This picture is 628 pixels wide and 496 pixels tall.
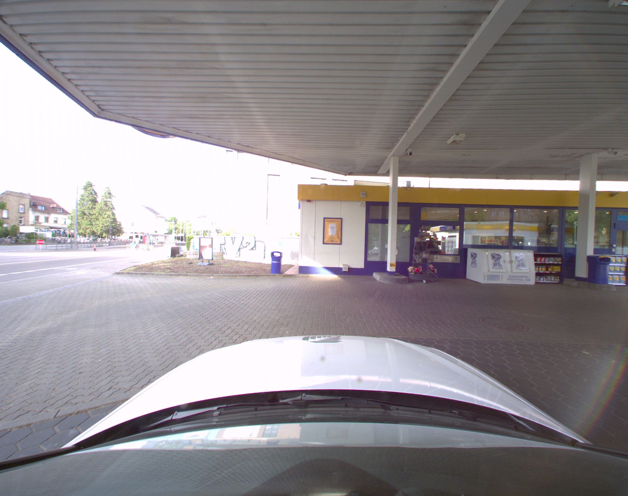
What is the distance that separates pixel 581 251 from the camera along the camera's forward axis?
328 inches

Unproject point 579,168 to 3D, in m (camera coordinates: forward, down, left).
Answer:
(8.40, -2.75, -9.32)

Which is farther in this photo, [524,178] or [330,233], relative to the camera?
[524,178]

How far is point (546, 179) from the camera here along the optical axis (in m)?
10.5

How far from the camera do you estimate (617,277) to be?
8.56 metres

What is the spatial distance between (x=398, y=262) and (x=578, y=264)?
244 inches

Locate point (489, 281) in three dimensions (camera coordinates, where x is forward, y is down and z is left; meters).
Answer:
(8.27, 1.20, -6.01)

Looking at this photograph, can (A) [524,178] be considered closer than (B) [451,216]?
Yes

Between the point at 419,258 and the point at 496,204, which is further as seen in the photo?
the point at 496,204

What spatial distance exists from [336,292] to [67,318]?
6080 mm

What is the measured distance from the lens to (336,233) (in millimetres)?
9296

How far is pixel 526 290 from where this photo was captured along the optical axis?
7270 mm

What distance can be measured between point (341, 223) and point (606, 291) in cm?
869

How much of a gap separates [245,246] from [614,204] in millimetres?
18396

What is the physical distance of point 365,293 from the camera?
21.5ft

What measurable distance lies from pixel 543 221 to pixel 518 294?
408 inches

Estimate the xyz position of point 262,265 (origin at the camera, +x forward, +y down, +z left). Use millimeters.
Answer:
(14177, 1102, 3380)

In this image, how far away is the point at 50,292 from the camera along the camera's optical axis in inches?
293

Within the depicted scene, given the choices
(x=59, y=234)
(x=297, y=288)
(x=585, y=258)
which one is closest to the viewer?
(x=297, y=288)

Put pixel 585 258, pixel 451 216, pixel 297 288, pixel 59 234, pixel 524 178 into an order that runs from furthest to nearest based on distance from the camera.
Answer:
pixel 59 234 > pixel 451 216 > pixel 524 178 > pixel 585 258 > pixel 297 288

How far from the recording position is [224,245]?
18912 mm

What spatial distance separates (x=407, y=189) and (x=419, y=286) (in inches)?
153

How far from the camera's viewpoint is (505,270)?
820 cm
